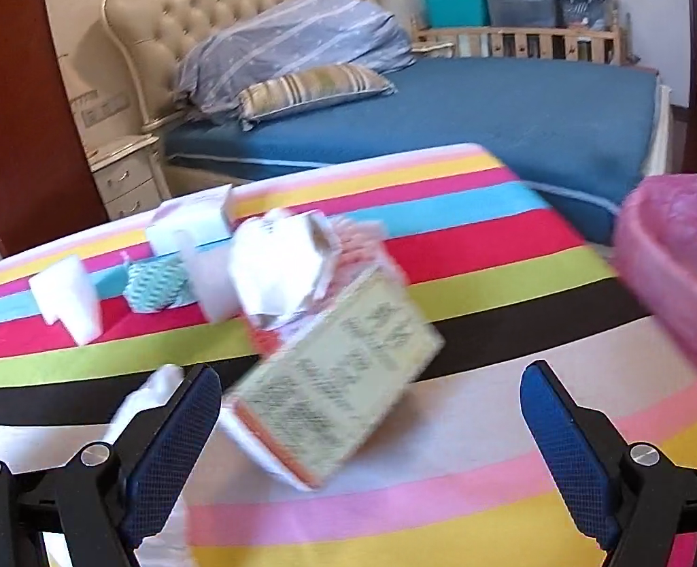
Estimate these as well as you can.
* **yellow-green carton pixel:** (334, 387)
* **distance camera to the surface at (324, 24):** 70.8 in
